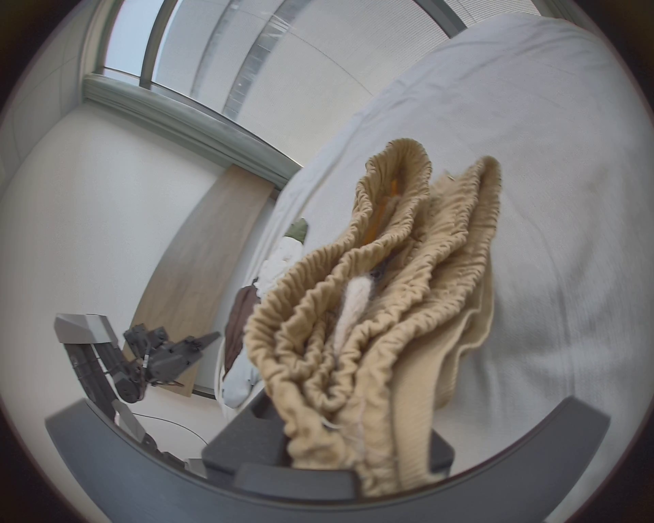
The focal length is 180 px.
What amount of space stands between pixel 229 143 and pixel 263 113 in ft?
1.06

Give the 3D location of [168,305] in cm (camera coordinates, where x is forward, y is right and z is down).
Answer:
(68.4, -79.2, 22.0)

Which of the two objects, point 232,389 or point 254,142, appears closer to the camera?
point 232,389

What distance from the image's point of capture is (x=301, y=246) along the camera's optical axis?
1.487 ft

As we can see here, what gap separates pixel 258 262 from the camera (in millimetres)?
858

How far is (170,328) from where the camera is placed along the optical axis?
0.66 metres

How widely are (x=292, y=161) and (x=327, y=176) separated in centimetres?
81.7

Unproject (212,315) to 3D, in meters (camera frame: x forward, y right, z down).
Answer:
(0.799, -0.591, 0.276)

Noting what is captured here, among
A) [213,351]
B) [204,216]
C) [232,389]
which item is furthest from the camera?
[204,216]

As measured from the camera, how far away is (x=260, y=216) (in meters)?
1.25

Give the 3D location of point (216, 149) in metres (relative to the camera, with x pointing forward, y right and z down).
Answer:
(1.039, -0.813, -0.832)

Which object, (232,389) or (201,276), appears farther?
(201,276)

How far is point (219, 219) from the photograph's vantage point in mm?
996

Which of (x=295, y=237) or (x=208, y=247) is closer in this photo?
(x=295, y=237)

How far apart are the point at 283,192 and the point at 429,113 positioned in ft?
3.73

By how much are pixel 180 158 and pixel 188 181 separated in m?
0.25

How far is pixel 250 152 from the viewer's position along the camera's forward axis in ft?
3.51

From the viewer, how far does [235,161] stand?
114.1 cm

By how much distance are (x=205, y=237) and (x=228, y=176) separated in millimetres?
541

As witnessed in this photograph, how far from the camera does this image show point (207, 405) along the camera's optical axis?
59.9cm

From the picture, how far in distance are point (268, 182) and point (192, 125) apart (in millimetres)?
733

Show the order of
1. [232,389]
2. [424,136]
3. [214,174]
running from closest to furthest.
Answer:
[424,136] → [232,389] → [214,174]

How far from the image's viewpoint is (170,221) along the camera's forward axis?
0.86 metres
